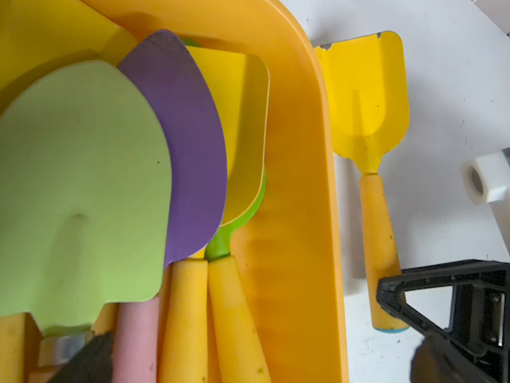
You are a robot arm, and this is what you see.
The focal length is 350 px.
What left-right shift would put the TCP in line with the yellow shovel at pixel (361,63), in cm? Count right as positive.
7

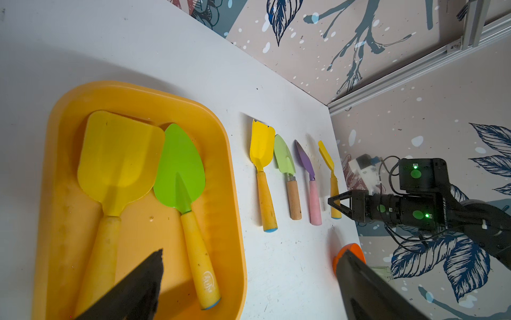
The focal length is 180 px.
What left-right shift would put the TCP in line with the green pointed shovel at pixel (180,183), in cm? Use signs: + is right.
-9

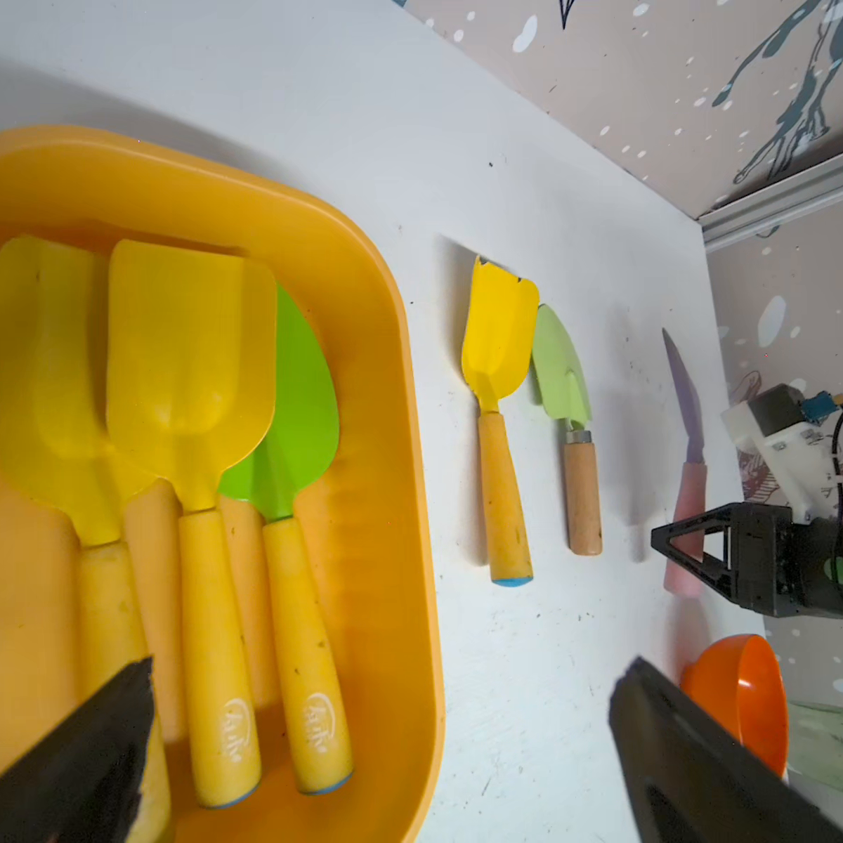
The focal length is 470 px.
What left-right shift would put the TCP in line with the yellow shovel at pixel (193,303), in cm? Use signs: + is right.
-8

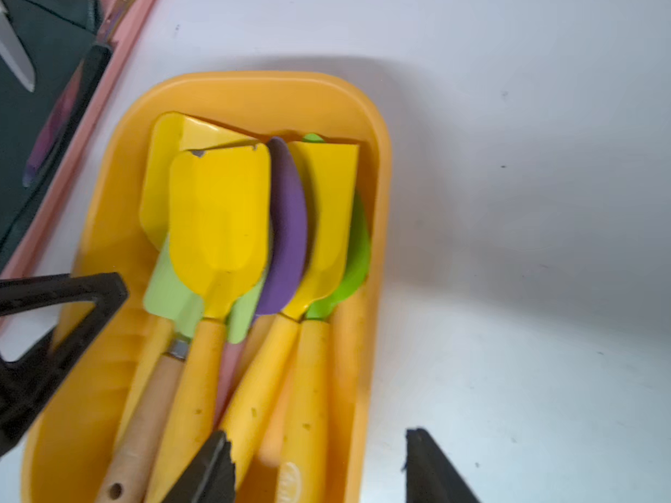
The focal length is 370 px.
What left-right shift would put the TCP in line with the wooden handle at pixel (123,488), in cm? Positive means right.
-10

